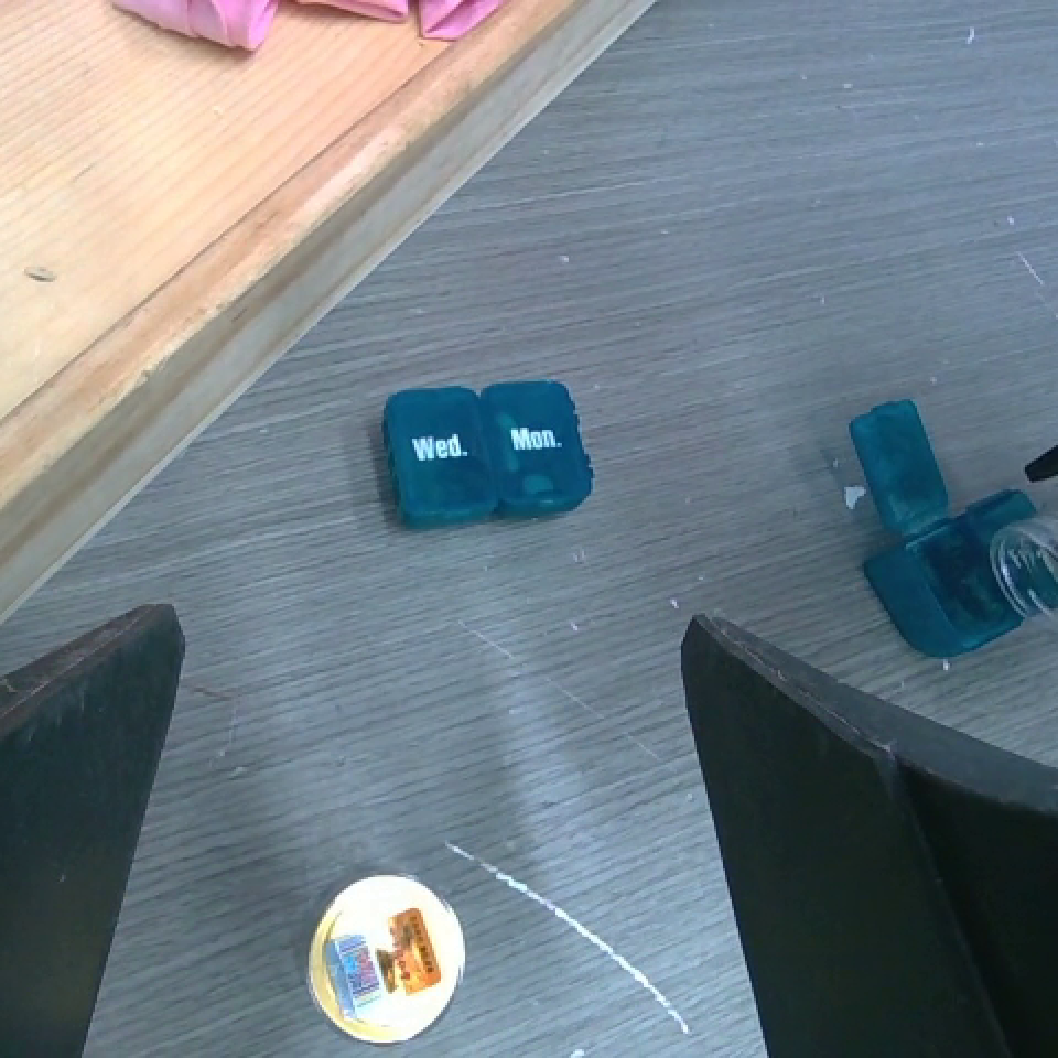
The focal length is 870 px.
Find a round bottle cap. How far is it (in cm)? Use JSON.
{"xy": [389, 946], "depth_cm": 20.6}
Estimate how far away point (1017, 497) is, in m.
0.28
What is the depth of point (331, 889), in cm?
22.2
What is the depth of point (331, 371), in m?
0.28
